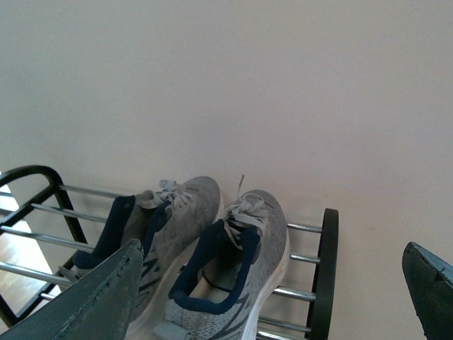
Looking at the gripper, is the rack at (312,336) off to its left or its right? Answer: Right
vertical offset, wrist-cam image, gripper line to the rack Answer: Down 8.6 inches
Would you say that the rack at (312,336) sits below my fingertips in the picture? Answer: Yes
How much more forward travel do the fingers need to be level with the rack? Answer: Approximately 4.5 inches
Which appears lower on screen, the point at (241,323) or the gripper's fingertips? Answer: The point at (241,323)
